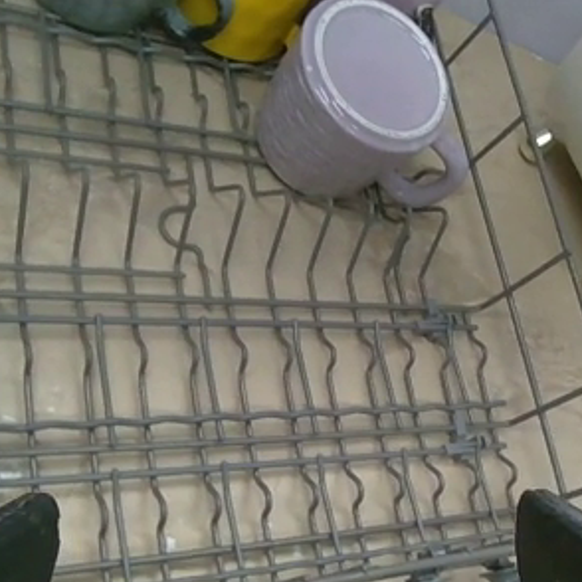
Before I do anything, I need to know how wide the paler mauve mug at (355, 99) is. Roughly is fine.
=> 11 centimeters
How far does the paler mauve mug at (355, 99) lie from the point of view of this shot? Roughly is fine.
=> 43 centimeters
